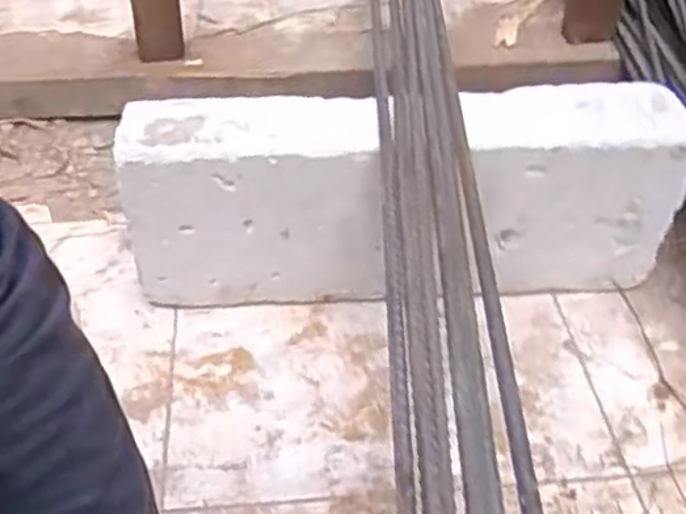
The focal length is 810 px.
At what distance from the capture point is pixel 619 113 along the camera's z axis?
2.485ft

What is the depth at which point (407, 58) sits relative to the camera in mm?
822

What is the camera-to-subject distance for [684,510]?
670 mm

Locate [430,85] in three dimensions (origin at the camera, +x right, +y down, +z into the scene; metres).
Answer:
(0.083, -0.162, 0.773)

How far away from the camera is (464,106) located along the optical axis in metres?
0.77

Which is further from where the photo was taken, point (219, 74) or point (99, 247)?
point (219, 74)

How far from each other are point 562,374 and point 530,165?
0.21 meters

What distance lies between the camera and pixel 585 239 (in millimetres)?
813

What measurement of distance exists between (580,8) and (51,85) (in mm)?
752

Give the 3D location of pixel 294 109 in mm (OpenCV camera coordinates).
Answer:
(-47, -140, 770)

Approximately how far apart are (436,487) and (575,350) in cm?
41.2

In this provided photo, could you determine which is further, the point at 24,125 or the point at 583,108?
the point at 24,125

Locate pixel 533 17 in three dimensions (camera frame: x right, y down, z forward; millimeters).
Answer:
(312, -393, 1346)

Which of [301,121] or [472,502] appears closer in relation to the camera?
[472,502]

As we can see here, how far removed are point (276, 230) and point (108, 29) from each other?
30.95 inches

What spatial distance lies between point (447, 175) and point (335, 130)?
125mm

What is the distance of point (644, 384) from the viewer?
0.78 meters

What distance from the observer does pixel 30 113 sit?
43.80 inches

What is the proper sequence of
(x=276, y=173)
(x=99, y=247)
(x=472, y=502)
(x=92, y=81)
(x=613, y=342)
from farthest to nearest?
(x=92, y=81), (x=99, y=247), (x=613, y=342), (x=276, y=173), (x=472, y=502)

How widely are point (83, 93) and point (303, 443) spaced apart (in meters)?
0.65

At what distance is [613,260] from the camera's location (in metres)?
0.83

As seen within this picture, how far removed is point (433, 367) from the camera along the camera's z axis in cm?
50.7

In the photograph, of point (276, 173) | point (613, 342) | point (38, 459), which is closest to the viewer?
point (38, 459)
